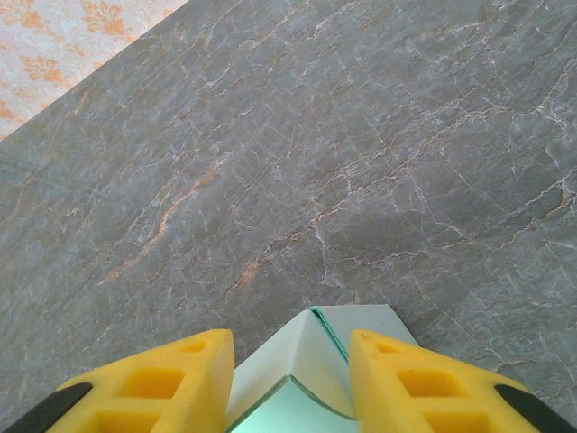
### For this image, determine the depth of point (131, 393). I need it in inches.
2.7 in.

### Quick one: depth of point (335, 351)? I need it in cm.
10.8 cm.

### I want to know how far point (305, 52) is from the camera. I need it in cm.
29.3 cm.

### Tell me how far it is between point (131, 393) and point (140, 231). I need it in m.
0.295 m.

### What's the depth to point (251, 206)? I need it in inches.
10.9 in.

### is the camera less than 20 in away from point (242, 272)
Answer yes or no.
Yes.

